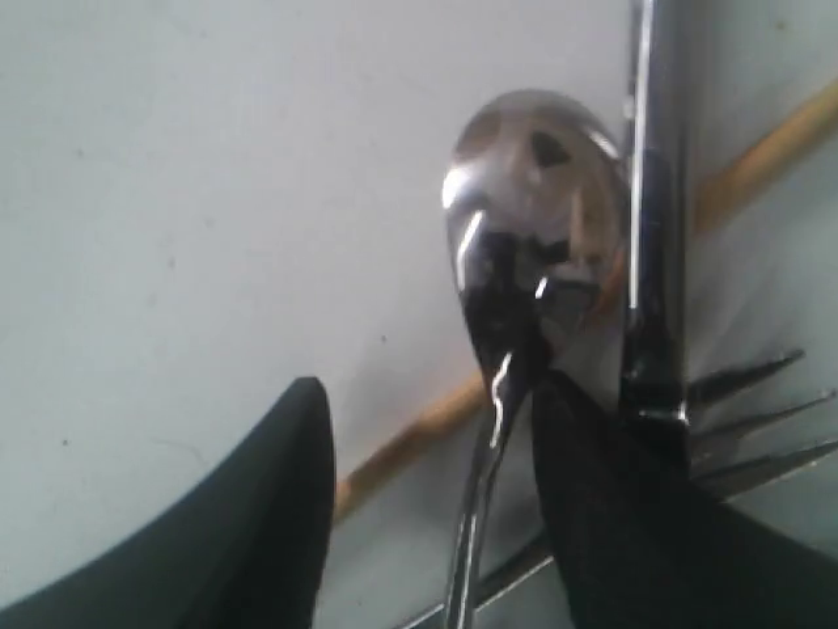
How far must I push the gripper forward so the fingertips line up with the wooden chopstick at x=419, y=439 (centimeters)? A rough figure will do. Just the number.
1
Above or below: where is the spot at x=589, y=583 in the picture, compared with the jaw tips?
below
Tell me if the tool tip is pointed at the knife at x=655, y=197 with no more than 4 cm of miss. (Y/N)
N
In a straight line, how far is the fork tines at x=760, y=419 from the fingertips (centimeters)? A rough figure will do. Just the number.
6
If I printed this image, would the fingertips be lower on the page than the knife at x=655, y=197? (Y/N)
Y
